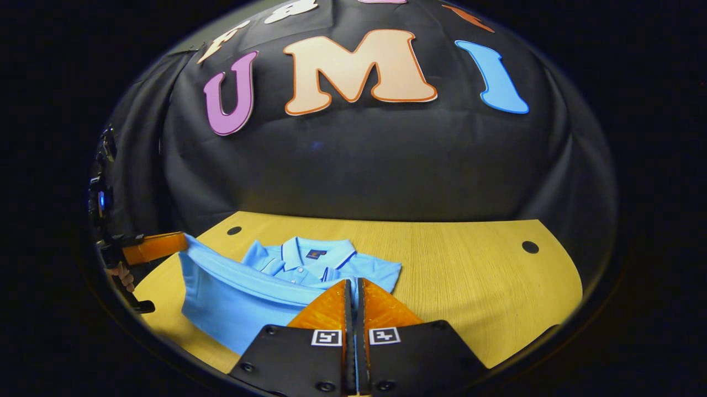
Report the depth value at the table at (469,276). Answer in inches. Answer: 9.8
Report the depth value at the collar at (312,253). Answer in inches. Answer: 14.7
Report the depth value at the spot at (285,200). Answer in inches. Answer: 20.0
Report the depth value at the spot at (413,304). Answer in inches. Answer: 8.8
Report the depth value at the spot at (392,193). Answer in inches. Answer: 17.3
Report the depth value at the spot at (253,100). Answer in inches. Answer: 13.4
